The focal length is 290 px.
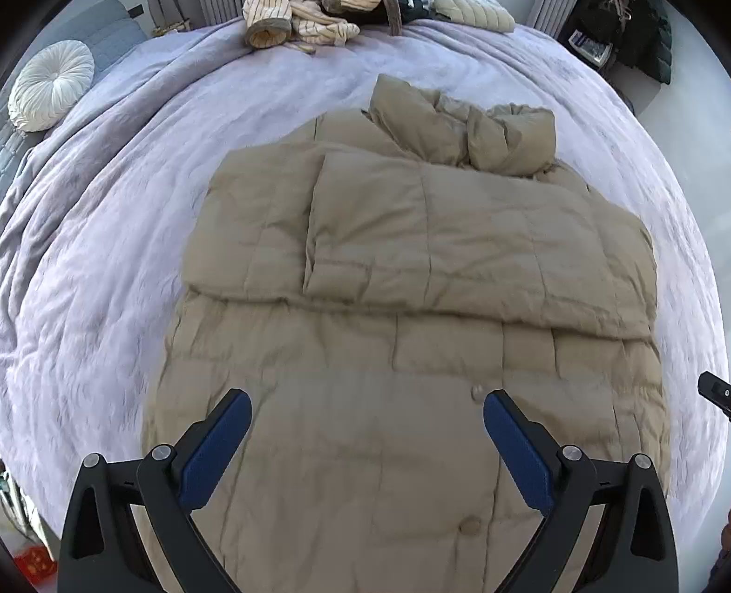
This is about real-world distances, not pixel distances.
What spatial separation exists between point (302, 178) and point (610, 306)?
0.311 meters

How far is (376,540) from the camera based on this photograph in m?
0.144

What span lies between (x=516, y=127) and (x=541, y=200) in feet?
0.324

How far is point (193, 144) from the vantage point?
0.339 metres

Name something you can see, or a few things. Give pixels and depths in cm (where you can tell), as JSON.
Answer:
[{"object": "cream pillow", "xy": [474, 10]}, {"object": "lavender plush bed cover", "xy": [108, 270]}, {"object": "beige quilted puffer coat", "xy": [411, 270], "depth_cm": 21.5}, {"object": "round white cushion", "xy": [50, 92]}]

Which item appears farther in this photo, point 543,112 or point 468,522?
point 543,112

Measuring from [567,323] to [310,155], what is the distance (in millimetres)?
274

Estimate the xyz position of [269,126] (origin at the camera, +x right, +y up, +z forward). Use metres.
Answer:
(-0.134, 0.239, 0.337)

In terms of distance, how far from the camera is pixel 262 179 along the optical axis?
24.6cm

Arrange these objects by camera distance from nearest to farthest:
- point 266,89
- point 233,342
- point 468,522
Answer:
point 468,522
point 233,342
point 266,89

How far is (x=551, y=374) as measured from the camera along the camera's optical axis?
199mm

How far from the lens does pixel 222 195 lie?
252mm

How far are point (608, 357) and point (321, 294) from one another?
0.272 meters

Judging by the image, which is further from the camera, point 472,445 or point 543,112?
point 543,112

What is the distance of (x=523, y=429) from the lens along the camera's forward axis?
0.239 feet

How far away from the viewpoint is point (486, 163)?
27.1 centimetres

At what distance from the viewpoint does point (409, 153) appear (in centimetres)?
27.3

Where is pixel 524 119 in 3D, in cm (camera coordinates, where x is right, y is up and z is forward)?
(18.8, 21.3, 25.7)
